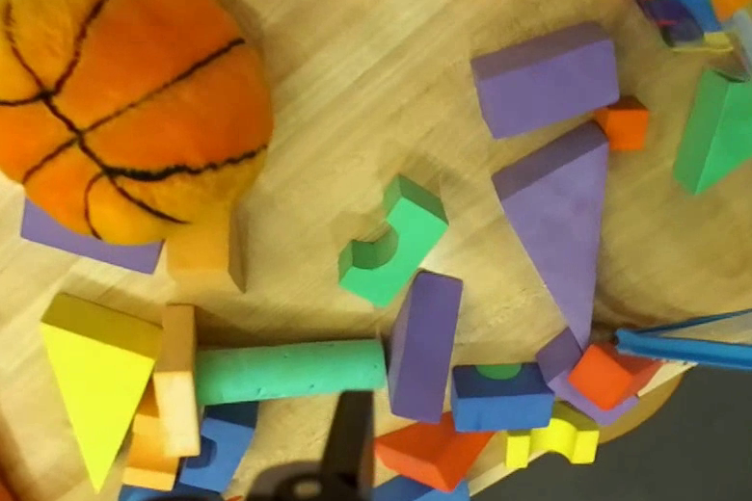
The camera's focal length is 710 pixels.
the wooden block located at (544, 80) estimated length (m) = 0.076
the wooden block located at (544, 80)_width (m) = 0.048
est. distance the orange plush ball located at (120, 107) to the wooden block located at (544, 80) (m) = 0.214
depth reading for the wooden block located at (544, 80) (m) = 0.385
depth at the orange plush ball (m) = 0.303
